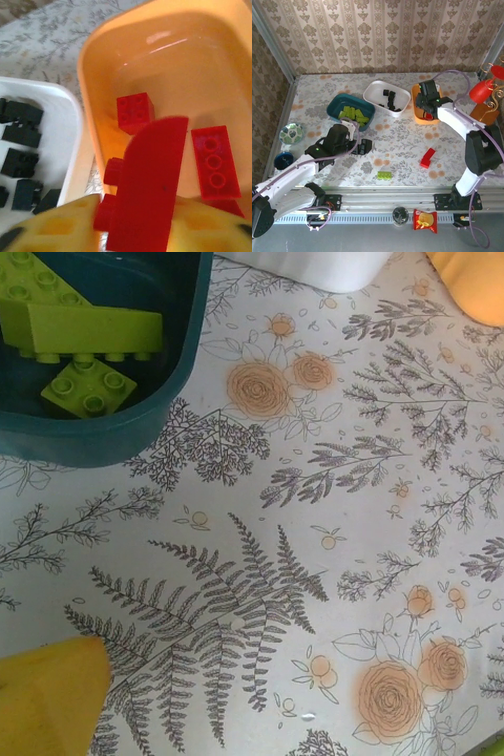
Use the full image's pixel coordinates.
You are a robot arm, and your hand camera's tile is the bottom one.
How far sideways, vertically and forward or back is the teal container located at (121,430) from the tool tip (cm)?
Left 7.3 cm, up 2.8 cm, forward 8.6 cm.
